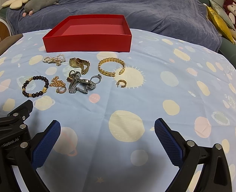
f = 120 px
Q1. distance camera the silver watch at (80, 83)
Round it. Reply in plain English.
A1. 8 in, roughly.

Q2. Distance of the gold watch at (79, 64) from the lens? Round it. Reply in plain English.
A2. The depth is 9 in.

Q3. How do the small gold earring at (121, 83) and the empty red box at (87, 43) compare, which is closer to the camera? Reply in plain English.
A3. It's the small gold earring.

Q4. which one is more distant the surface at (93, 178) or the surface at (169, 43)
Reply in plain English.
A4. Farther: the surface at (169, 43)

Q5. Compute the depth of the surface at (187, 97) in camera coordinates. Round it. Reply in plain English.
A5. It's about 8 in away.

